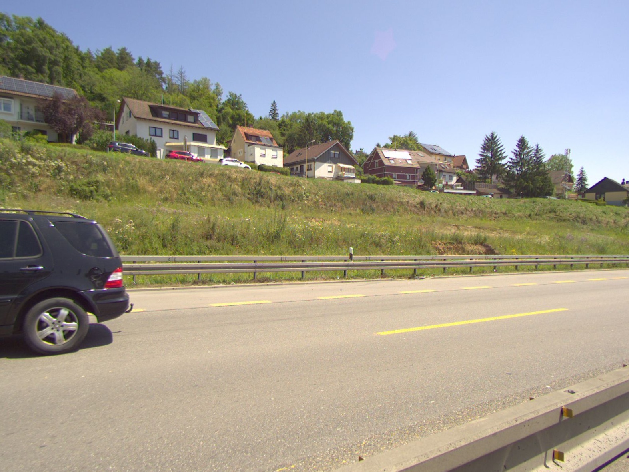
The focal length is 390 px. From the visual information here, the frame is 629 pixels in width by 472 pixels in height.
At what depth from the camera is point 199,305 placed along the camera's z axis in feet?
27.4

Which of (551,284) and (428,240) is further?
(428,240)

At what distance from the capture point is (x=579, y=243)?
36302mm

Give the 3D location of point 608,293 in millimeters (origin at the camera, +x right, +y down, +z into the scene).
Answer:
(9003, 1688, 12677)

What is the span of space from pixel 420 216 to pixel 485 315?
155ft

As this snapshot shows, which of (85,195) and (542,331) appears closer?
(542,331)

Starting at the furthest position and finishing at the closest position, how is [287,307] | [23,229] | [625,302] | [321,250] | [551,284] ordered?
1. [321,250]
2. [551,284]
3. [625,302]
4. [287,307]
5. [23,229]

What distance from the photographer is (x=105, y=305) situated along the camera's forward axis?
5228mm

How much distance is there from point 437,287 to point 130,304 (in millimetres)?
10109

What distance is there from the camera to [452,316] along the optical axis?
8.01 metres

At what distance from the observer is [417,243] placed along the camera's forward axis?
25052 mm

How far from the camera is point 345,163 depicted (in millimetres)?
78678

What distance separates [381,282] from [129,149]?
112 ft

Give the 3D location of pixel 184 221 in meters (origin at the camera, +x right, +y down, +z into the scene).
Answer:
(-6.08, -0.63, 18.03)

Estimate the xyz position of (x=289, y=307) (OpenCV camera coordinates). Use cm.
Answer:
(-55, 148, 846)

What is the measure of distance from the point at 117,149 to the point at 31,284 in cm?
3933

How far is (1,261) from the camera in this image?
202 centimetres

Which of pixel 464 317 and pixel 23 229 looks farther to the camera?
pixel 464 317

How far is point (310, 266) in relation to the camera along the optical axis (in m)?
14.7

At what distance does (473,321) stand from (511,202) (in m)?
74.9

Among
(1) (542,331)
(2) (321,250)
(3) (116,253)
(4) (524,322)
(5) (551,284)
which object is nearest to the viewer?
(3) (116,253)

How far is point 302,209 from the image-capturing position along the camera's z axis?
136 feet

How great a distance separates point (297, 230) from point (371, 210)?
3123cm
